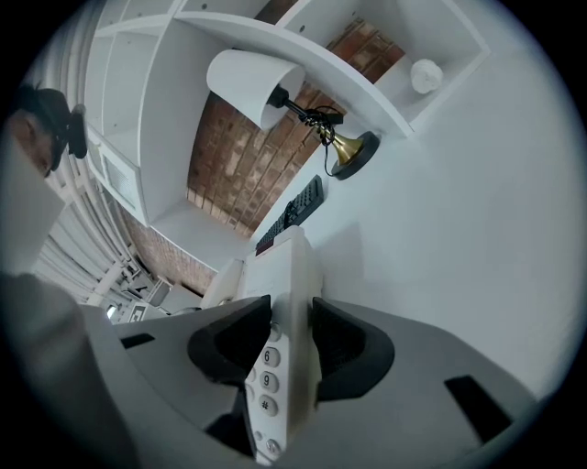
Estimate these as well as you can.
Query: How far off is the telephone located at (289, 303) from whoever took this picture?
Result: ~9.4 centimetres
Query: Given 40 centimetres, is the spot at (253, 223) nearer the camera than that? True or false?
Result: false
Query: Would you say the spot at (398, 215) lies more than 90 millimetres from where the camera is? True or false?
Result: true
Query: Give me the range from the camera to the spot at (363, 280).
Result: ~12.7 centimetres
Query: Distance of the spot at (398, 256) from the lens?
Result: ~10.6 centimetres
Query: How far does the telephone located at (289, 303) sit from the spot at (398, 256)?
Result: ~10.2 centimetres
